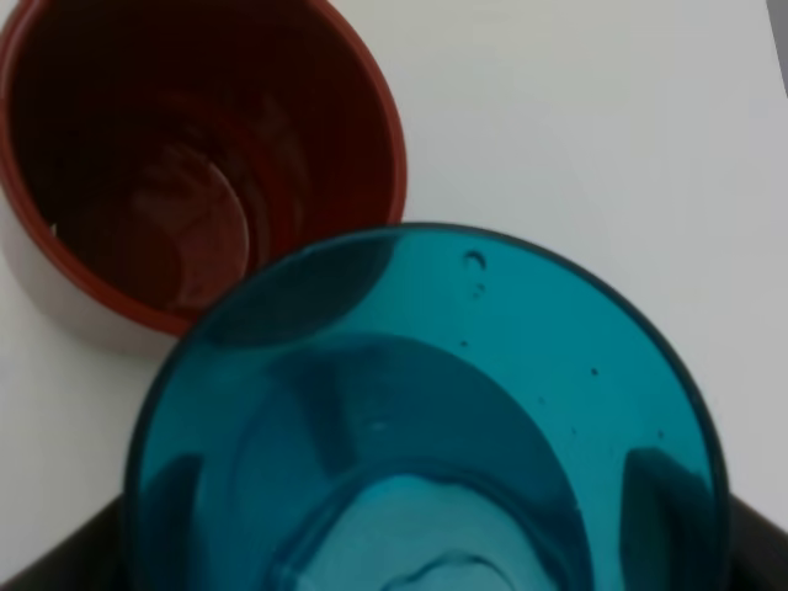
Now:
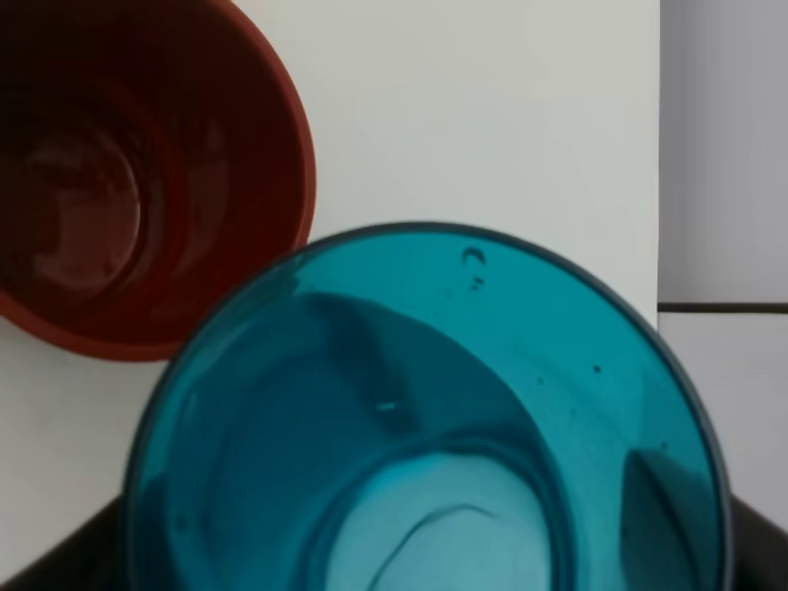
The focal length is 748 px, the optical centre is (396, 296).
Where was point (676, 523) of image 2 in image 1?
on the gripper
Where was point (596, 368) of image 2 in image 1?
moved
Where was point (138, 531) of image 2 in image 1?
on the gripper
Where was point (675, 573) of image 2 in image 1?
on the gripper
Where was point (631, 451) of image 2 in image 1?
on the gripper
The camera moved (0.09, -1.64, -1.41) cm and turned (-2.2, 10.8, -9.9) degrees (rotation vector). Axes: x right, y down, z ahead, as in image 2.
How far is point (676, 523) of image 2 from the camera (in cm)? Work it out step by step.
Match in image 1: it moves with the camera, so can't triangulate
Depth by eye ≈ 9.8 cm
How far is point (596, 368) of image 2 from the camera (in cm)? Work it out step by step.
Match in image 1: it moved, so can't triangulate
Depth by eye ≈ 12.1 cm
